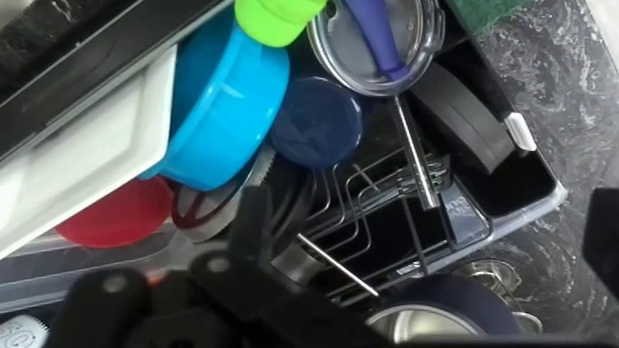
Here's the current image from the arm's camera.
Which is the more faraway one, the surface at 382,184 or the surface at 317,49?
The surface at 382,184

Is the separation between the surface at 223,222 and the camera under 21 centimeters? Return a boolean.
False

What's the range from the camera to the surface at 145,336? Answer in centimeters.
10.9 centimeters

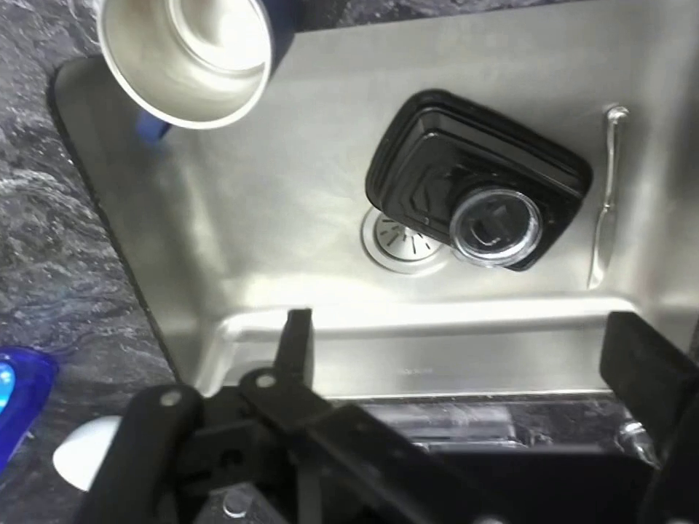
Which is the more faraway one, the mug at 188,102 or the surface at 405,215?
The surface at 405,215

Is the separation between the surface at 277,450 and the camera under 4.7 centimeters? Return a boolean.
False

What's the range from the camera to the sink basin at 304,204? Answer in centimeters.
62.7 centimeters

